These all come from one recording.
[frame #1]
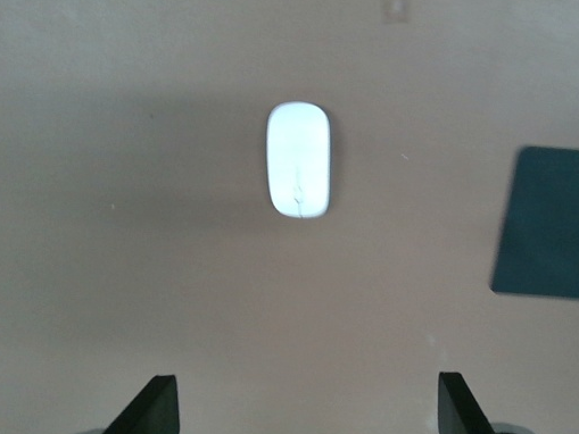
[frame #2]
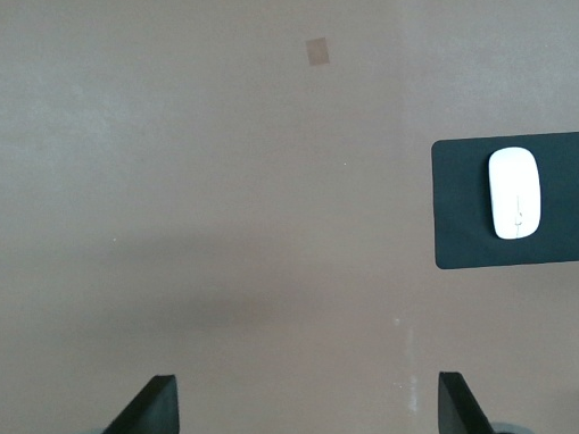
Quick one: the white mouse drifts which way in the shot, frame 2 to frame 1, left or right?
left
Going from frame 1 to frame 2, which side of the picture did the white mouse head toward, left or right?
right
